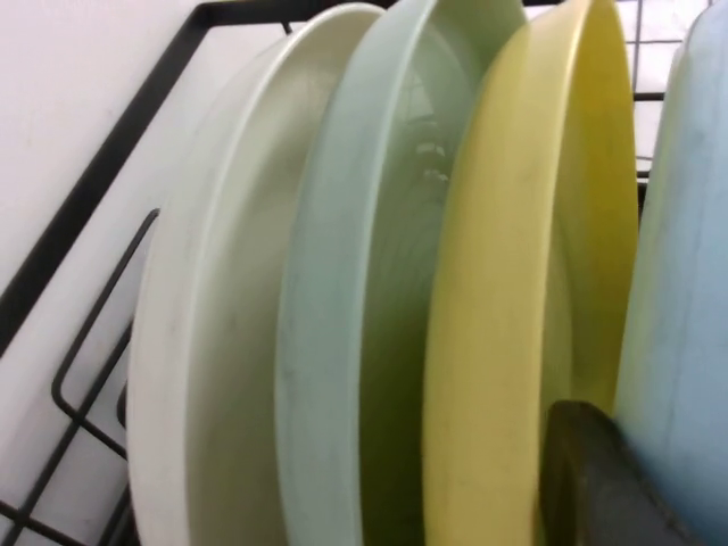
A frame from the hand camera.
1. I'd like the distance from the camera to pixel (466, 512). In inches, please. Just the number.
3.6
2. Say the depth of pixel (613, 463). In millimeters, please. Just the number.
91
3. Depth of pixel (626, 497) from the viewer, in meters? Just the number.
0.084
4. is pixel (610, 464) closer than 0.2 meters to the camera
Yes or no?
yes
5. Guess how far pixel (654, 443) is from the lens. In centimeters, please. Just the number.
9.1
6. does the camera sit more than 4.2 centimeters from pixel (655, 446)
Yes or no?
yes
